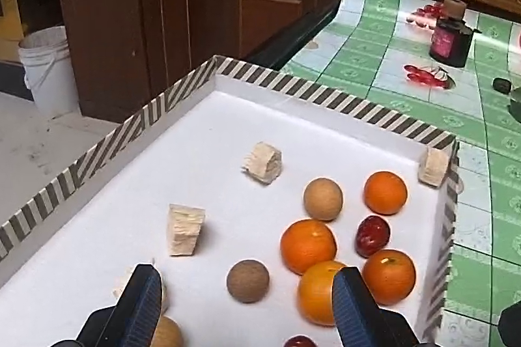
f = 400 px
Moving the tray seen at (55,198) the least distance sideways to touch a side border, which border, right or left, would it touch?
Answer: Left.
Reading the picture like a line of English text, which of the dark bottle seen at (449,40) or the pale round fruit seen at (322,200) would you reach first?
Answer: The pale round fruit.
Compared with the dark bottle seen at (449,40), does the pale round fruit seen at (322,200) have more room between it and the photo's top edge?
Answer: Yes.
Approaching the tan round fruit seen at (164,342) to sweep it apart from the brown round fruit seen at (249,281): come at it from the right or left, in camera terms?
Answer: Right.
